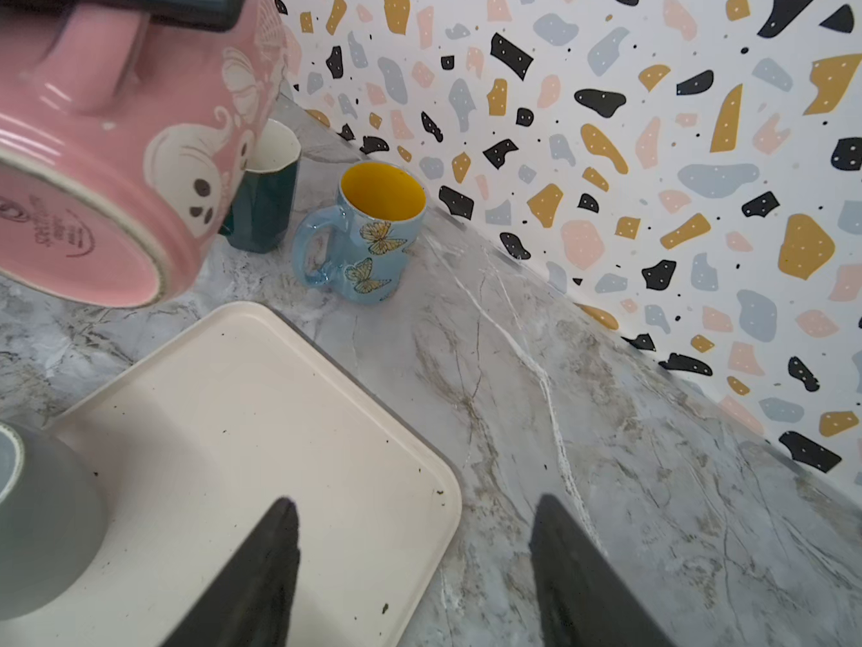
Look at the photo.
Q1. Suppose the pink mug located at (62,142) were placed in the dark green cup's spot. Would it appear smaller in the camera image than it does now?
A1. yes

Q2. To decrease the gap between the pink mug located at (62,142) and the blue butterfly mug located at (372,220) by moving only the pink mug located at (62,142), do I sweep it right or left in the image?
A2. right

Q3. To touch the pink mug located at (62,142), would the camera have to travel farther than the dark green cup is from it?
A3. no

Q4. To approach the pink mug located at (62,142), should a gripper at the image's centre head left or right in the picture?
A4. left

